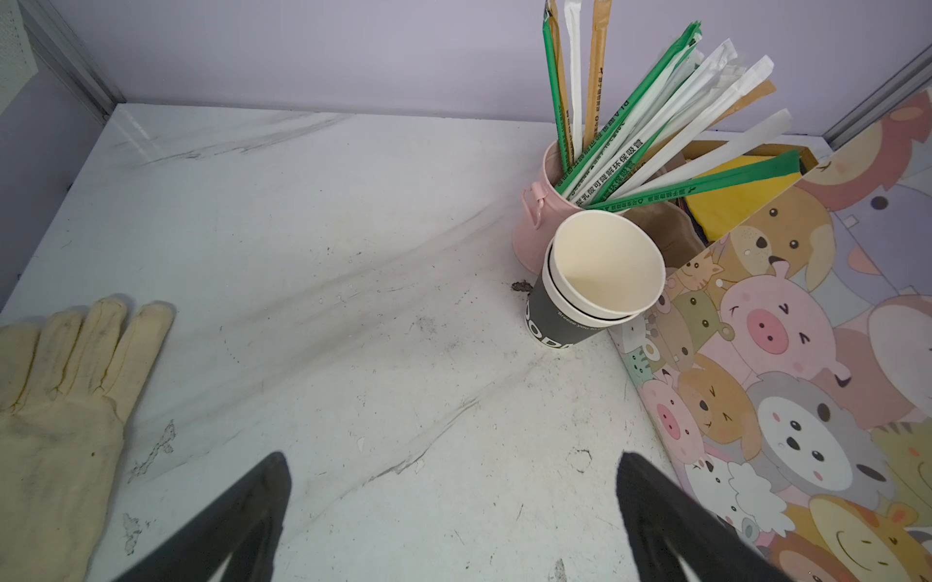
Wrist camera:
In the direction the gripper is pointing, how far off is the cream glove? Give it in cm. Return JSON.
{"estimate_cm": 16.8}
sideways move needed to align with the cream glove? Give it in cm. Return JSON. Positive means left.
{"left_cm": 33.8}
